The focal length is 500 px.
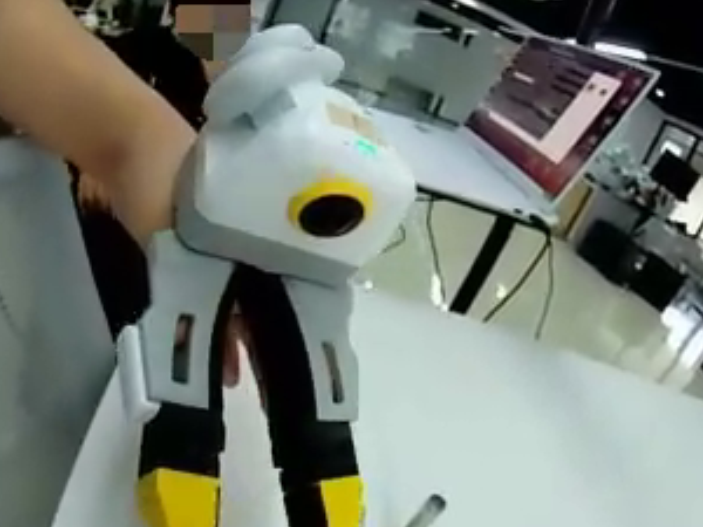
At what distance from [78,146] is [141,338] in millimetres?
125

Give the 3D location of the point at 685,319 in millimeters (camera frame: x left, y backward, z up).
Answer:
(-3354, -4142, -376)

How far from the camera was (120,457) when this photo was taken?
259 millimetres

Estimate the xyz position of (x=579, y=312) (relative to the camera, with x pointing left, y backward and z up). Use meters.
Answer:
(-1.663, -3.333, -0.292)

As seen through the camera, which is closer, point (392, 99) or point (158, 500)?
point (158, 500)

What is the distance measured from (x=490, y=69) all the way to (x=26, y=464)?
18.150 ft

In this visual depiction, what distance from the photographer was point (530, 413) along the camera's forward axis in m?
0.477

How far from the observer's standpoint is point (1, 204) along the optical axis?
221mm

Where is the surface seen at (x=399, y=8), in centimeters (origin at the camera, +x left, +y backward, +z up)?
(-55.8, -483.6, 277.7)

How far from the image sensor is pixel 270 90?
0.157 m

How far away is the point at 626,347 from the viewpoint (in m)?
3.132

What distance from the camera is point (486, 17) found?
4838 millimetres

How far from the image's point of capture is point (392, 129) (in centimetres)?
72.2

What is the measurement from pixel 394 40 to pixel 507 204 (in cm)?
496.1

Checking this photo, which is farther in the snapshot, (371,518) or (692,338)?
(692,338)

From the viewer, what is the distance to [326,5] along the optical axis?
485.0 cm

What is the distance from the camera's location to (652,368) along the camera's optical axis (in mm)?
3016

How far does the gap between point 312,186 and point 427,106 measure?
5313 millimetres

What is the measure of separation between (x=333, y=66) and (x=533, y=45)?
2.442ft

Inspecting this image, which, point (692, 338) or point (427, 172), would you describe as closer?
point (427, 172)

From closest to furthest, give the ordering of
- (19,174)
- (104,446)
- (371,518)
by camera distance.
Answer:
(19,174) → (104,446) → (371,518)

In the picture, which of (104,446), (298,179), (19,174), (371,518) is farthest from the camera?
(371,518)

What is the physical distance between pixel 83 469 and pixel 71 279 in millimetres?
124
